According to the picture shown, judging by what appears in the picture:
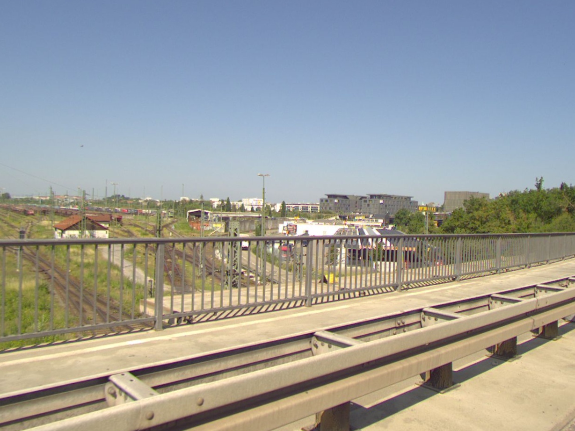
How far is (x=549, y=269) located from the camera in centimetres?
1293

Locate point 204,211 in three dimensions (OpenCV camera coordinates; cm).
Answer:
(-1158, -48, 6422)

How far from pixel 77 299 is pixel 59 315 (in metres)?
8.38

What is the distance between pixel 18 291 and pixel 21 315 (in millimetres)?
10128

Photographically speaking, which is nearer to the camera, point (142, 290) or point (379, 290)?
point (379, 290)

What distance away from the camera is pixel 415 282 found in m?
9.31

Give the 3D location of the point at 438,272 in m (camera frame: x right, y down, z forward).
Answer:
(3.60, 1.31, 11.17)

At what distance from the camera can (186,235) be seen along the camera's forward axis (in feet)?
17.0

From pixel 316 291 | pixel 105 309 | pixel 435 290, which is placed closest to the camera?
pixel 316 291

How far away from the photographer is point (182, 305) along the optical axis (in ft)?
152

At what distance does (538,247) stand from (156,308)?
3501 cm

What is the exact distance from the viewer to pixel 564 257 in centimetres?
1772

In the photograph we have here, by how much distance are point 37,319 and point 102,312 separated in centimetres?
812

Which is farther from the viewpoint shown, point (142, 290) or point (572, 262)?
point (142, 290)

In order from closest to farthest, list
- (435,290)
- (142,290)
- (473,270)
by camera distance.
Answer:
(435,290), (473,270), (142,290)

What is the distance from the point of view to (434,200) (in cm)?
3381

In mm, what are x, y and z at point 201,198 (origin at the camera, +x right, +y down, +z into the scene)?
(-11949, -2262, 64144)

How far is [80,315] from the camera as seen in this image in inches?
1634

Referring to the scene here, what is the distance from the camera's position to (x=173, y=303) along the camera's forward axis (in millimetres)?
47003

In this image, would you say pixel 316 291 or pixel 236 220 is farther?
pixel 236 220

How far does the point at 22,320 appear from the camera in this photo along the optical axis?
33817 mm

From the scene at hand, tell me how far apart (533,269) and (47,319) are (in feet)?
114

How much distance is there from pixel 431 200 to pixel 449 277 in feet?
80.6
